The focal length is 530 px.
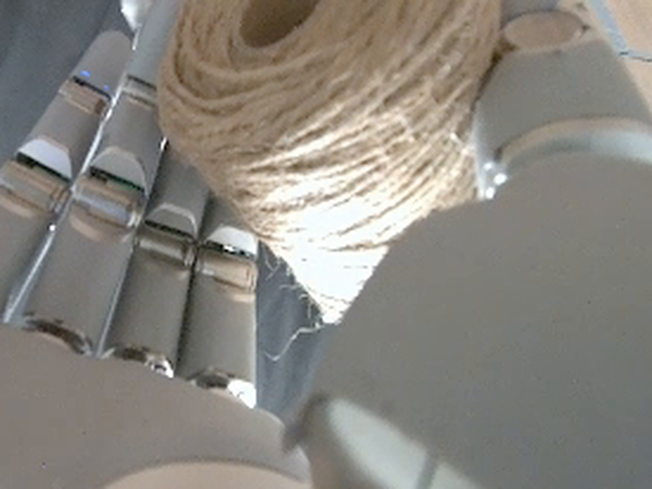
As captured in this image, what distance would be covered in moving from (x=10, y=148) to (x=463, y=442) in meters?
0.668

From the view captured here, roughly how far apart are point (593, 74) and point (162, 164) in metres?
0.079

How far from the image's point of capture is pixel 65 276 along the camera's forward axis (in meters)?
0.089

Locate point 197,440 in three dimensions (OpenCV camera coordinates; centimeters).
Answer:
(-1.8, 2.5, 7.0)

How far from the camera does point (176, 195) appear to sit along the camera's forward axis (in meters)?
0.115

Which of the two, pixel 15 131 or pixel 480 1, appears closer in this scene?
pixel 480 1

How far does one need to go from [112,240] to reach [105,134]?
0.027 m

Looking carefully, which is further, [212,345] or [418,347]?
[212,345]

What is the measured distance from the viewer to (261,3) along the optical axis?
10.2 cm

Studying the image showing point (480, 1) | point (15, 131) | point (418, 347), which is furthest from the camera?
point (15, 131)

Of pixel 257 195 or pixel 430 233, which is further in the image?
pixel 257 195

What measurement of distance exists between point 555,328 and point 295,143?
1.97 inches

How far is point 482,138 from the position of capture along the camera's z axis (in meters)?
0.090

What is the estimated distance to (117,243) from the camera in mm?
101

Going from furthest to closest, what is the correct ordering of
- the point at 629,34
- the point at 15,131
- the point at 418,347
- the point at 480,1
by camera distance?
the point at 629,34 > the point at 15,131 > the point at 480,1 > the point at 418,347

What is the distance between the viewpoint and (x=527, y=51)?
0.094 meters

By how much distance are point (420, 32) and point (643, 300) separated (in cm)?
4.7

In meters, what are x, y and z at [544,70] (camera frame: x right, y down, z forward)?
(0.030, -0.024, 0.091)

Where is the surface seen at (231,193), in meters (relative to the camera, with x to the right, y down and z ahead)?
(-0.019, -0.009, 0.103)

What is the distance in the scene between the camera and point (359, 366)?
5.5cm

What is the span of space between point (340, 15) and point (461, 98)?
2.3 centimetres

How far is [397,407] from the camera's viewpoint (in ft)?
0.171

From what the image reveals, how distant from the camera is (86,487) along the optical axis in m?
0.056
